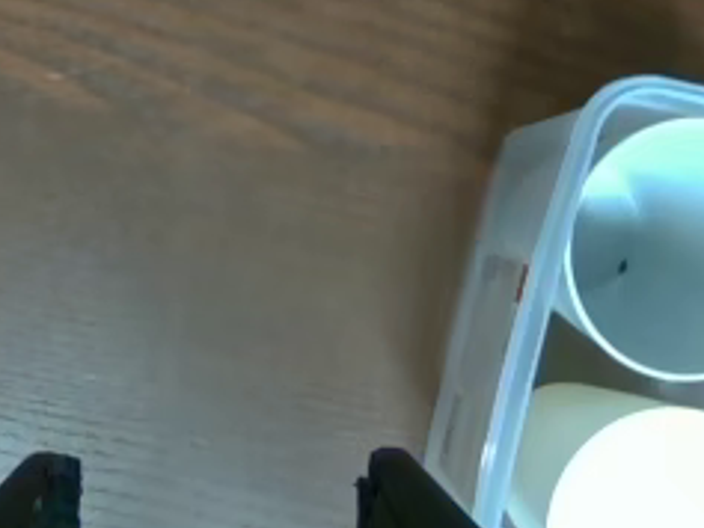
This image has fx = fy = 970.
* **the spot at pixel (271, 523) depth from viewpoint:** 0.380 metres
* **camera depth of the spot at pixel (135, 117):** 0.354 metres
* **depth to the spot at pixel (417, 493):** 0.086 metres
